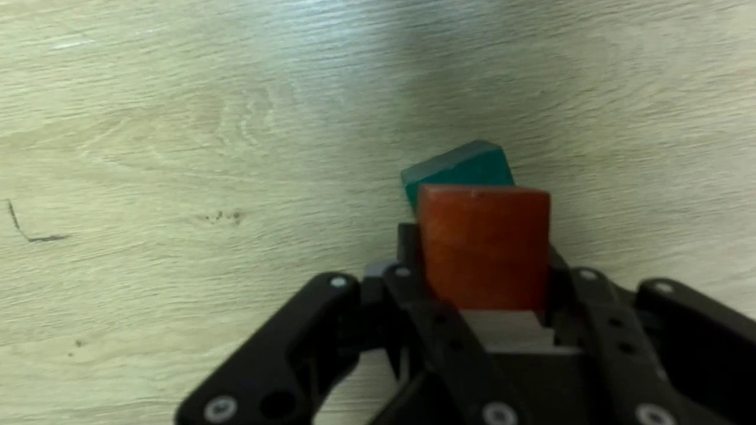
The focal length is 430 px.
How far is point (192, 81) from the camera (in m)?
0.246
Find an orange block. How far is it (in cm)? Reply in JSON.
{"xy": [484, 222], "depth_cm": 13.7}
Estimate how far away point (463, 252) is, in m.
0.138
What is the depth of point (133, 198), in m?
0.261
